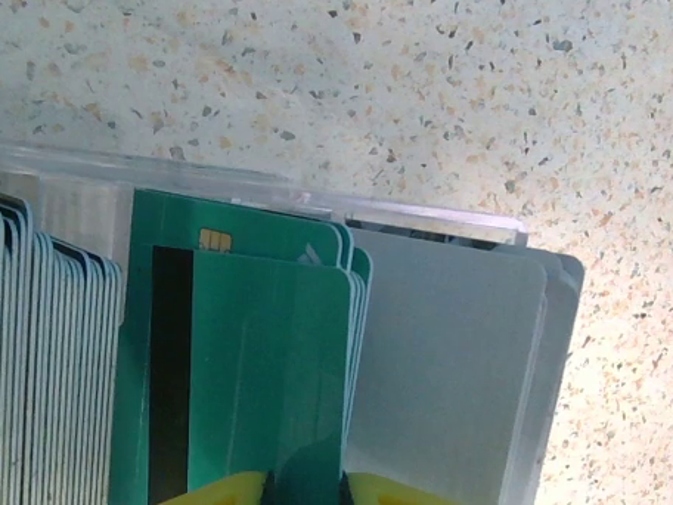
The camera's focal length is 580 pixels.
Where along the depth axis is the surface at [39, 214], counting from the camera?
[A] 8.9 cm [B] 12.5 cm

B

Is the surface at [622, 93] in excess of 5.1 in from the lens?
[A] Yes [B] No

A

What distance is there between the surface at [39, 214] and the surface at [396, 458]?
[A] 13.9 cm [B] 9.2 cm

B

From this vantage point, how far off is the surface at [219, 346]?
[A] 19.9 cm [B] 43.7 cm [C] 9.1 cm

C

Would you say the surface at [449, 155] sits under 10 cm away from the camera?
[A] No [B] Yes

A

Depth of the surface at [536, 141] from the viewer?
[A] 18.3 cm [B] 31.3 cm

A

